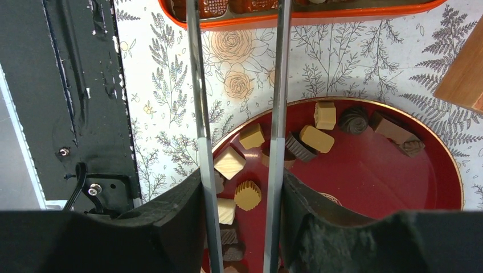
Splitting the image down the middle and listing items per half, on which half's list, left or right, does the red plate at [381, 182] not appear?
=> Left
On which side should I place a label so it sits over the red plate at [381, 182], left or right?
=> Right
